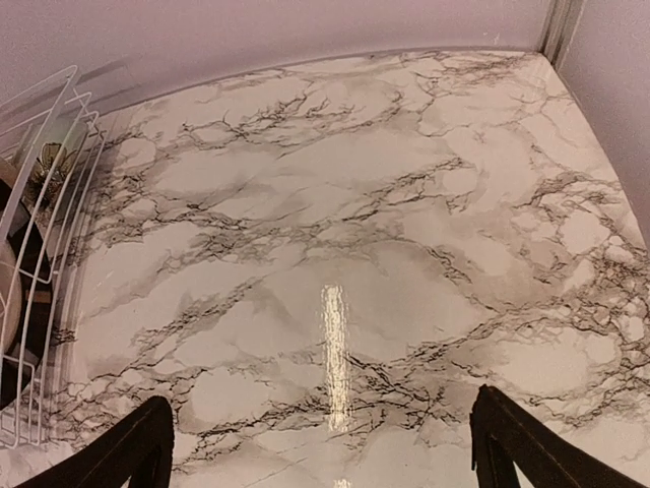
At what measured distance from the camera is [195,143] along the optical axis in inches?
14.05

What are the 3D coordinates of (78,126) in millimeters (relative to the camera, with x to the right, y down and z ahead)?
(-262, -126, 311)

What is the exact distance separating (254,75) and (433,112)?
219 millimetres

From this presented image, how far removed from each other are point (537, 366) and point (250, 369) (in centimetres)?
21.4

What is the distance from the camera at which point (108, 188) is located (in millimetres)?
354

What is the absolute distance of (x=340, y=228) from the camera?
0.933 feet

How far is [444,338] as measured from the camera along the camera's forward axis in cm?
23.3

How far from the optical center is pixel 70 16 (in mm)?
297

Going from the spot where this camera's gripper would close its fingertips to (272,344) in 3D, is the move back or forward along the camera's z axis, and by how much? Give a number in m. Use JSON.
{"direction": "forward", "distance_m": 0.157}

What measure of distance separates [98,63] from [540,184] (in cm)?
54.4

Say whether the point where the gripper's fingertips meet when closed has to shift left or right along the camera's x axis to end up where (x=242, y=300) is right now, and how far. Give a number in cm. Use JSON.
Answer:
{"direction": "left", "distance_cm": 6.0}

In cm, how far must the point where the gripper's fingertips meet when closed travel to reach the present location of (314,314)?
16.3

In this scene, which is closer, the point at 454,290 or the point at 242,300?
the point at 454,290

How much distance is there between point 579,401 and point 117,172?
1.661 feet

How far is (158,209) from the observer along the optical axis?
1.066 feet

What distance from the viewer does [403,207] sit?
284 mm

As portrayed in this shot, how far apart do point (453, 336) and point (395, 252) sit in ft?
0.26

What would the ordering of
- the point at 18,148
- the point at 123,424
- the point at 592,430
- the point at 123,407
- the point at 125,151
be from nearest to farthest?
the point at 123,424 → the point at 592,430 → the point at 123,407 → the point at 18,148 → the point at 125,151

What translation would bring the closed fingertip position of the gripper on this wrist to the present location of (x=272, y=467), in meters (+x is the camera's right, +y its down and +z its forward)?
(-0.032, 0.107, 0.117)

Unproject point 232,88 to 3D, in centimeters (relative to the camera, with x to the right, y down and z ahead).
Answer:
(-10.3, -18.5, 39.1)

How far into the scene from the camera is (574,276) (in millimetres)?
233

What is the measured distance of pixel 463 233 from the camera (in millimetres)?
266

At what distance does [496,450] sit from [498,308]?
0.18m

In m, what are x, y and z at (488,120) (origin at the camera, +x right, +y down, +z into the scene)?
(0.174, -0.122, 0.313)

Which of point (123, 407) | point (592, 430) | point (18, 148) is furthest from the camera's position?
point (18, 148)

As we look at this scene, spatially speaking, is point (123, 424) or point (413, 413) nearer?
point (123, 424)

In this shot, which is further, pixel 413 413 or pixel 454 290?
pixel 454 290
